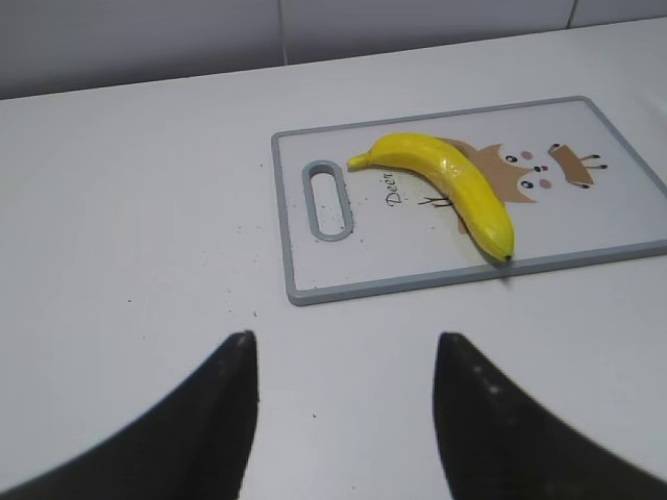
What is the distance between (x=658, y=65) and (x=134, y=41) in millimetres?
662

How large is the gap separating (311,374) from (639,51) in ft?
1.992

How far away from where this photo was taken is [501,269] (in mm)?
434

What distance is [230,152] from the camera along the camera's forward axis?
22.18 inches

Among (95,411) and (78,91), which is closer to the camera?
(95,411)

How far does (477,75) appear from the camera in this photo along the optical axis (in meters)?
0.646

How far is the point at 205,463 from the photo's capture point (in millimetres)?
80

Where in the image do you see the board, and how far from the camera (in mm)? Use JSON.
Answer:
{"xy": [314, 260], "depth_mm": 451}

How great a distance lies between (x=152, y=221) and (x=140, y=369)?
0.158m

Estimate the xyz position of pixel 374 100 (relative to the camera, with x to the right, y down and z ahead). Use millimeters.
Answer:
(49, -160, 620)

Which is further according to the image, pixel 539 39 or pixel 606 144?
pixel 539 39

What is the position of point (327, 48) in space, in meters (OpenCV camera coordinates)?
(-0.009, -0.255, 0.711)

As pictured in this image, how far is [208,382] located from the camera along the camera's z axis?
3.64 inches

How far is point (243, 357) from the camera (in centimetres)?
10.3

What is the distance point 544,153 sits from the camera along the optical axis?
0.536 m

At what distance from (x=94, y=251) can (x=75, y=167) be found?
133mm

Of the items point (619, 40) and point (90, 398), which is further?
point (619, 40)

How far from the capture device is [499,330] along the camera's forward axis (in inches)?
15.93
